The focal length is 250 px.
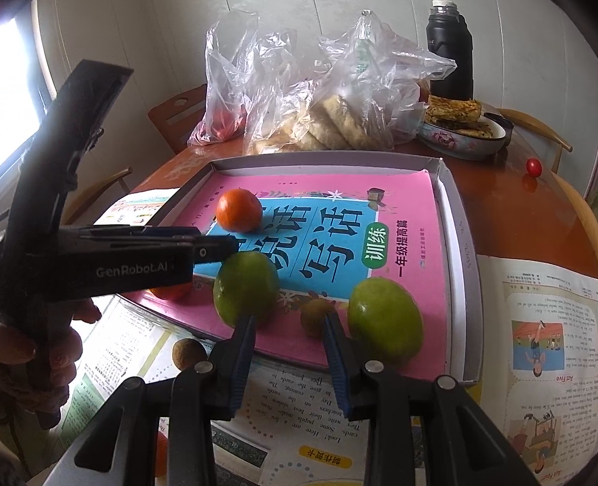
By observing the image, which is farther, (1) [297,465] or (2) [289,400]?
(2) [289,400]

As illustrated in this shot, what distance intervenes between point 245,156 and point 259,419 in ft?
0.965

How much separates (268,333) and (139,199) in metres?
0.406

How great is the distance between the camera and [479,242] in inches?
7.35

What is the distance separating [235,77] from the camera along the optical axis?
0.375 metres

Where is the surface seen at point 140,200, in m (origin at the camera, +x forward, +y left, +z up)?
(0.391, 0.301, 0.086)

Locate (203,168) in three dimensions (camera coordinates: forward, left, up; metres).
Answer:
(0.312, 0.131, 0.105)

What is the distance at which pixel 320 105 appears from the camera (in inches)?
10.69

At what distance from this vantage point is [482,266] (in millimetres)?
167

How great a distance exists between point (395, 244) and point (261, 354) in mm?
134

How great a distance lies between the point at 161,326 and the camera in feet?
0.584

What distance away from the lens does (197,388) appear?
61 mm

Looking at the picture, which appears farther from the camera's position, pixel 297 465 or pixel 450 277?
pixel 450 277

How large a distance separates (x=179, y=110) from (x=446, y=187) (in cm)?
118.0

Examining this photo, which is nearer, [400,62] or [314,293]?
[314,293]

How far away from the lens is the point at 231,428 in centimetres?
11.6

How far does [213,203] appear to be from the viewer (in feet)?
0.943

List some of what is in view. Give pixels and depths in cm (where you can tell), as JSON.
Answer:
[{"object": "round reddish-brown wooden worktop", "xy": [489, 218], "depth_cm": 20.5}, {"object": "black flask", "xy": [451, 46]}, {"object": "small brownish fruit", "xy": [314, 317], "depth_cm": 13.9}, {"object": "small brown fruit", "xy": [188, 353], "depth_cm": 13.5}]
